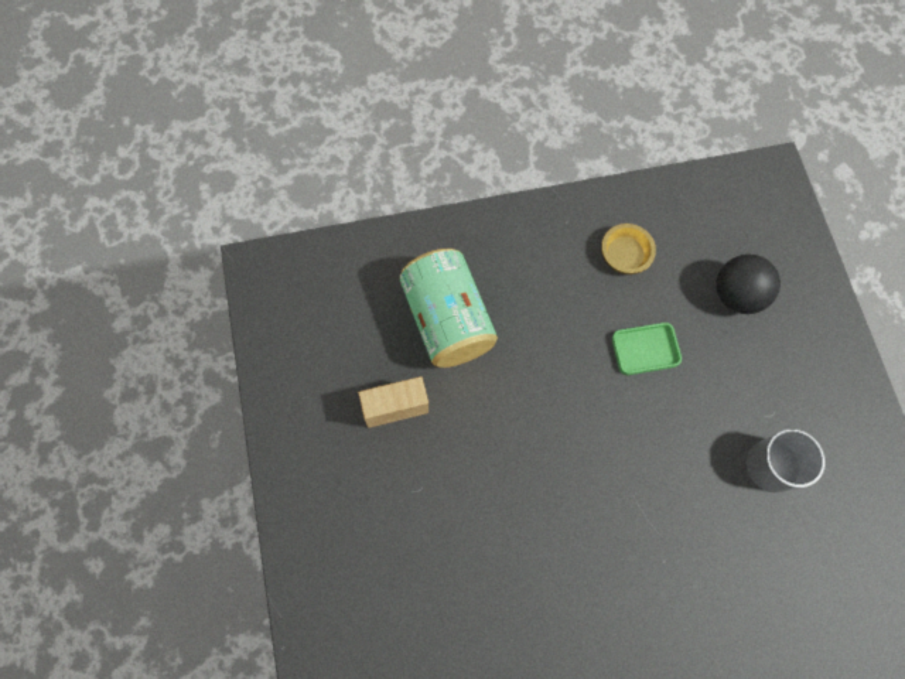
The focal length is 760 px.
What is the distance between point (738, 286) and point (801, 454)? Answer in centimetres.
19 centimeters
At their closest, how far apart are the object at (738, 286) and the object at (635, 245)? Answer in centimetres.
7 centimeters
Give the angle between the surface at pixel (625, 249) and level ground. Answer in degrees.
0°
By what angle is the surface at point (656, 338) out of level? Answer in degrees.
0°
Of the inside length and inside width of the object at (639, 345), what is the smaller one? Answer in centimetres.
5 centimeters
